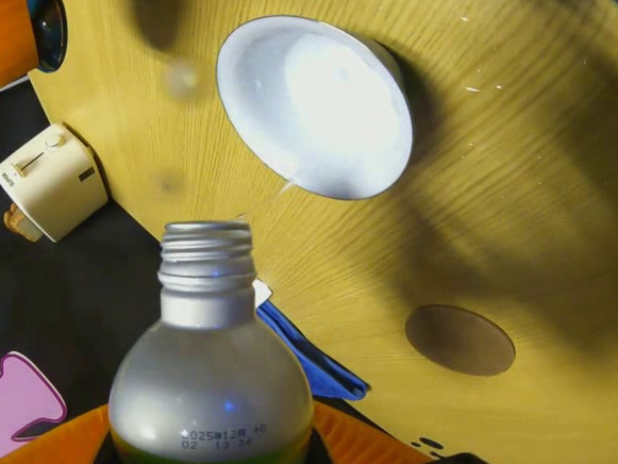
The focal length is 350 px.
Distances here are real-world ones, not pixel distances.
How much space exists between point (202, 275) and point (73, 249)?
0.554 metres

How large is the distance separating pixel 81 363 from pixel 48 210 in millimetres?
302

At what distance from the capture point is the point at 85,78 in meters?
0.268

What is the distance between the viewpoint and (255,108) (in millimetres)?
113

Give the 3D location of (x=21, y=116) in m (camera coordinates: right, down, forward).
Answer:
(-0.498, -0.260, 0.422)

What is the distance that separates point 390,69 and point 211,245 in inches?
2.71

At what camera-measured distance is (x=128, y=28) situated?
0.593ft

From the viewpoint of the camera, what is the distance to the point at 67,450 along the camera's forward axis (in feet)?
0.194

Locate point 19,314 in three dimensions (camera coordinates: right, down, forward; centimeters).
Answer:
(-45.9, 15.3, 38.7)

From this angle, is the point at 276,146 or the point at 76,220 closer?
the point at 276,146

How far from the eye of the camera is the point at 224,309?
0.078 metres

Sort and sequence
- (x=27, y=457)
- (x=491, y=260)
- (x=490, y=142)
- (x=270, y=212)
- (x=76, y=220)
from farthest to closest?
1. (x=76, y=220)
2. (x=270, y=212)
3. (x=491, y=260)
4. (x=490, y=142)
5. (x=27, y=457)

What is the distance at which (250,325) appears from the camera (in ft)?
0.271

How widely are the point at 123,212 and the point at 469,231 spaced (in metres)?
0.572

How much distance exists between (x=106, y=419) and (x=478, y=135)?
180 mm

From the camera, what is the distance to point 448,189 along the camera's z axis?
0.493ft

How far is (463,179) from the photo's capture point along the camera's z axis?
0.140 meters

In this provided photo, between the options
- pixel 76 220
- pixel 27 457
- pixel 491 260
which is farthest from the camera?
pixel 76 220

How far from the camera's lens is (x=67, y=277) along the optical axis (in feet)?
1.525

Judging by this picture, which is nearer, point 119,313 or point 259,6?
point 259,6

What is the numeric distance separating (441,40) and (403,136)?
49mm

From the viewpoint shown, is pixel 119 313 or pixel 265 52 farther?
pixel 119 313

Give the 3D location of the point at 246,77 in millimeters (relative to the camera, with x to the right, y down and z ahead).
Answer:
(-17, -59, 102)
